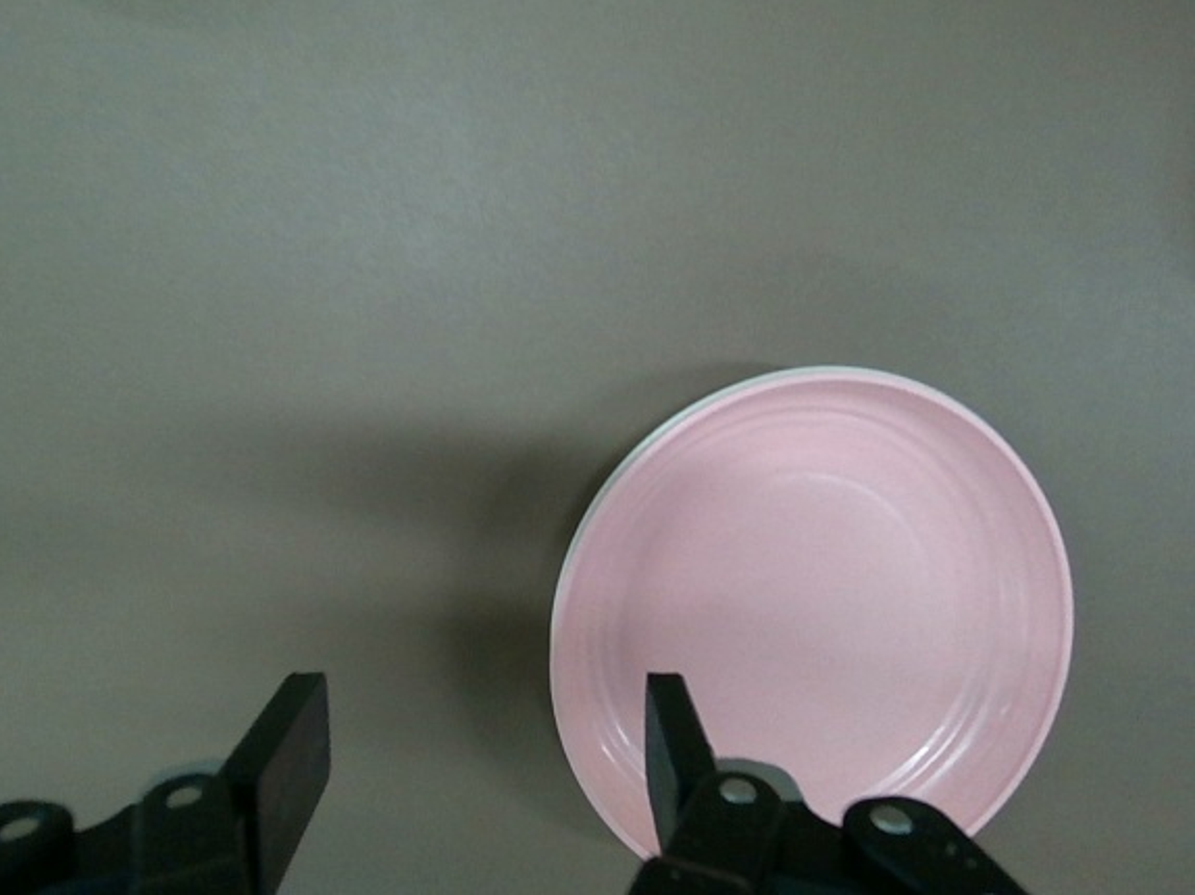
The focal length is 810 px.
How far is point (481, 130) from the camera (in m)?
0.28
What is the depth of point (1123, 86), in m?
0.30
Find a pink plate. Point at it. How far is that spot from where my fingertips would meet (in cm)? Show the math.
Where the fingertips would meet: at (484, 709), depth ≈ 16.4 cm
Pink plate: at (823, 602), depth ≈ 30.8 cm
Ahead = object depth - fingertip depth = 30.8 - 16.4 = 14.4 cm
Right of the fingertips ≈ 12.1 cm
Down from the fingertips ≈ 1.4 cm
Straight-line distance = sqrt(ahead^2 + right^2 + down^2) = sqrt(14.4^2 + 12.1^2 + 1.4^2) = 18.9 cm
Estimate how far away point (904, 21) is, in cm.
29.3
